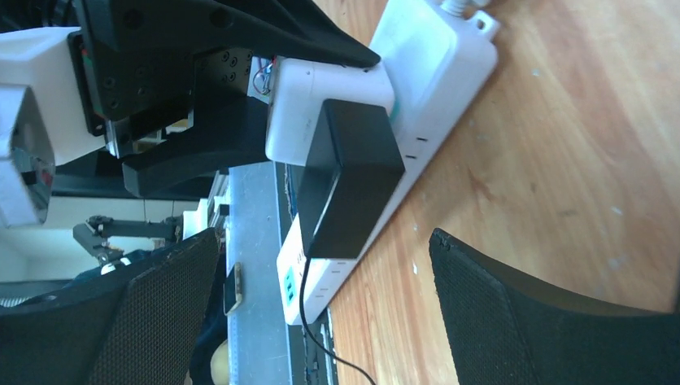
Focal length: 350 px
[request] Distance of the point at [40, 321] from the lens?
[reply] 0.06 m
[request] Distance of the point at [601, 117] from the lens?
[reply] 0.13 m
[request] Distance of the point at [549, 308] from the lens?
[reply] 0.07 m
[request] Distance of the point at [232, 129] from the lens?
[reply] 0.20 m
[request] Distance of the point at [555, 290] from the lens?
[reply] 0.08 m
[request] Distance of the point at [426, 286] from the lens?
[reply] 0.21 m
